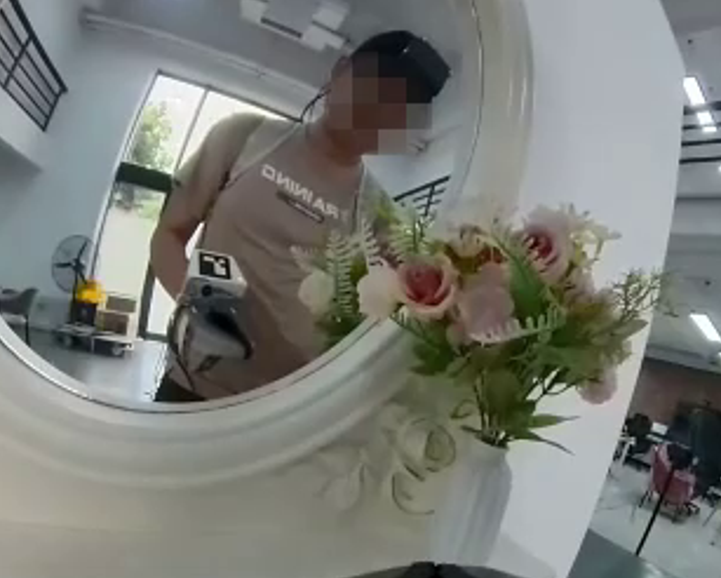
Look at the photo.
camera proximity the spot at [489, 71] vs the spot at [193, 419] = spot at [193, 419]
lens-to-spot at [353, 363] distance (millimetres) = 284
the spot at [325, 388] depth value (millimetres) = 269
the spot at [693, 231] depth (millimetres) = 2204
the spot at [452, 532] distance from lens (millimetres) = 233
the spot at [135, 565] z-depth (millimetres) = 196
